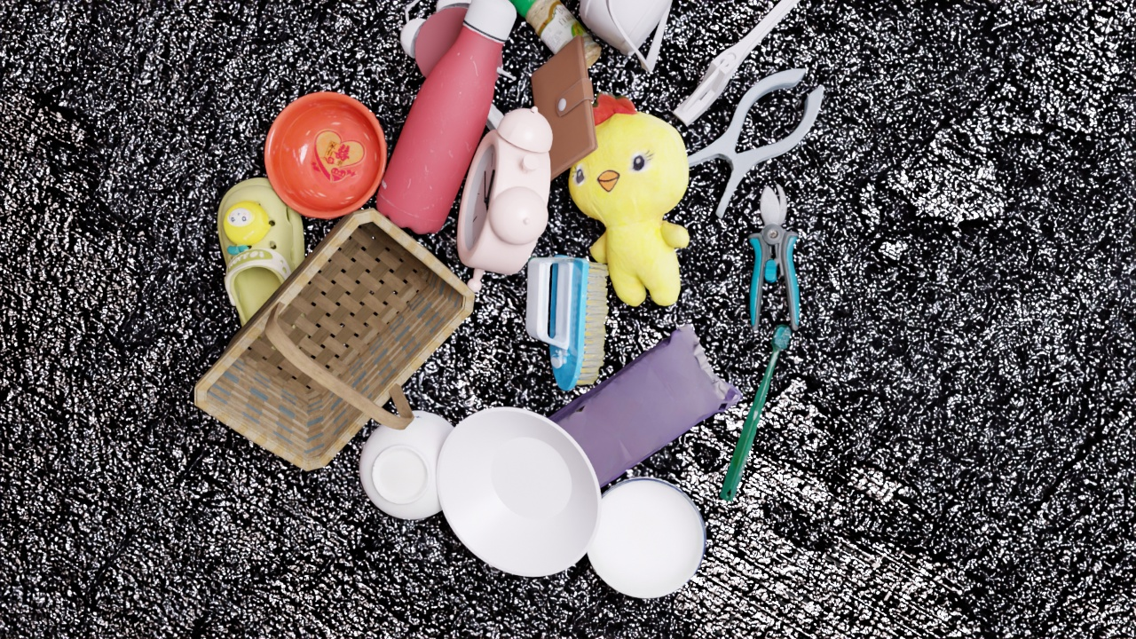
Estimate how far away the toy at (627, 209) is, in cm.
79.9
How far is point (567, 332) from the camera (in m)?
0.79
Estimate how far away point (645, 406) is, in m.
0.79
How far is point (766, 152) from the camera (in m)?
0.81
